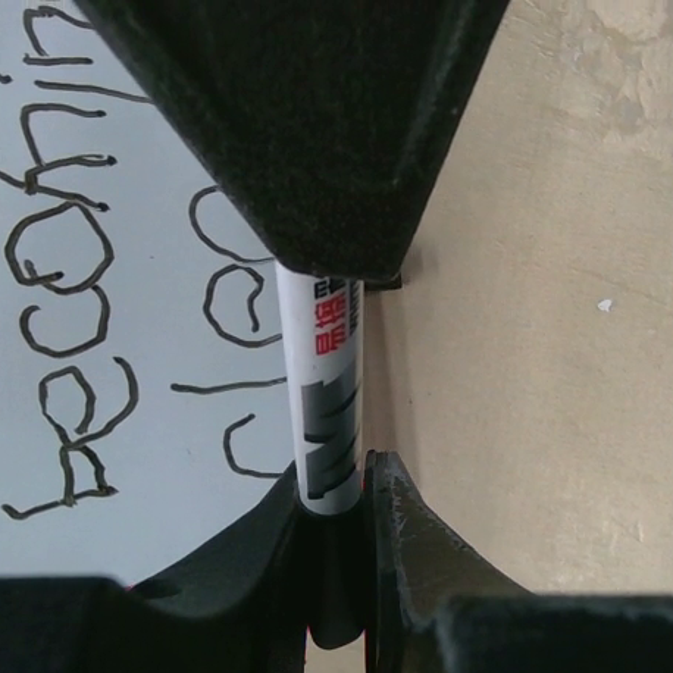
[INFO] the whiteboard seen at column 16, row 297 L/R of the fingertips: Left.
[INFO] forward distance from the fingertips along the gripper's axis to the whiteboard: 9.1 centimeters.
[INFO] the marker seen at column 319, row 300 depth (from camera): 7.1 centimeters.
